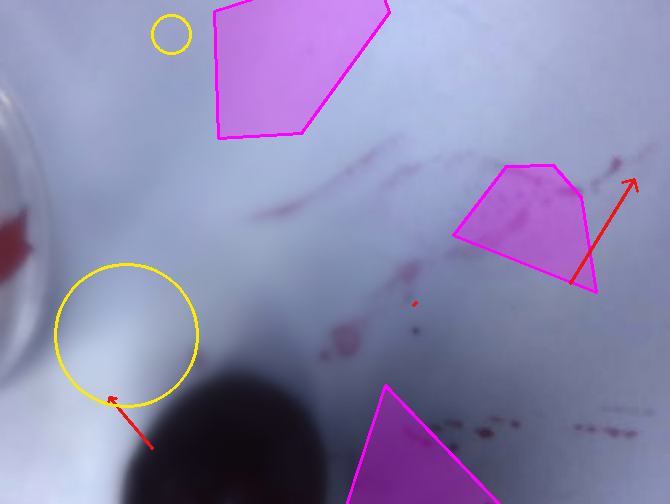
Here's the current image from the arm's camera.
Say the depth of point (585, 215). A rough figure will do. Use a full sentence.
Point (585, 215) appears at a camera distance of 10 centimetres.

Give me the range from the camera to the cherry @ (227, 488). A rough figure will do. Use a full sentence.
The distance from the camera to the cherry @ (227, 488) is 8 centimetres.

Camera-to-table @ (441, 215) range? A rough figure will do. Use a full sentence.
The camera is separated from the table @ (441, 215) by 10 centimetres.

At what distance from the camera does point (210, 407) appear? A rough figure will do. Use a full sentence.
Point (210, 407) lies at roughly 9 centimetres from the camera.

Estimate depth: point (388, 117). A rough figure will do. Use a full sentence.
Point (388, 117) appears at a camera distance of 10 centimetres.

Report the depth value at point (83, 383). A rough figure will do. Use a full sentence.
Seen from the camera, point (83, 383) lies at a depth of 11 centimetres.

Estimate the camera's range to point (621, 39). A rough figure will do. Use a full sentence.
Looking through the camera, point (621, 39) is about 9 centimetres away.

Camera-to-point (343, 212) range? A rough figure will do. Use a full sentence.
Along the camera's viewing axis, point (343, 212) is 10 centimetres out.

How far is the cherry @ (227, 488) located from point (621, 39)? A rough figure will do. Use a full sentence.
In the real scene, the cherry @ (227, 488) and point (621, 39) are separated by 8 centimetres, point to point.

